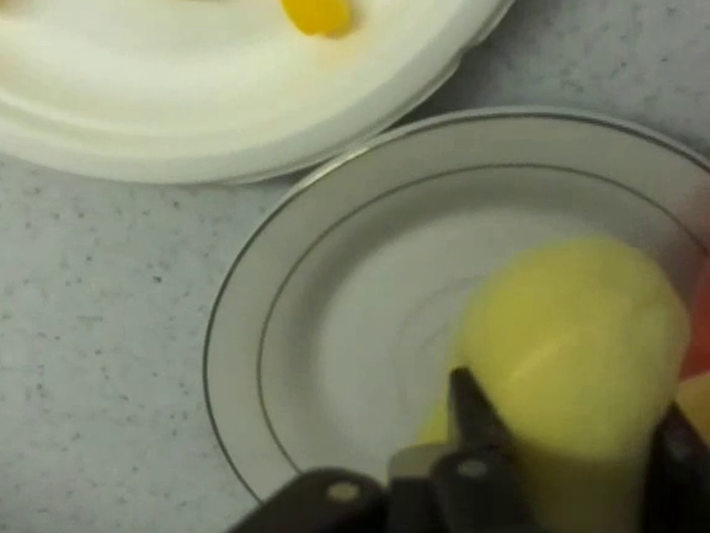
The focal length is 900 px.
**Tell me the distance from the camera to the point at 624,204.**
8.4 inches

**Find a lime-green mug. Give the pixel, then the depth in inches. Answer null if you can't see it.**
null

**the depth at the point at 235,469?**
10.1 inches

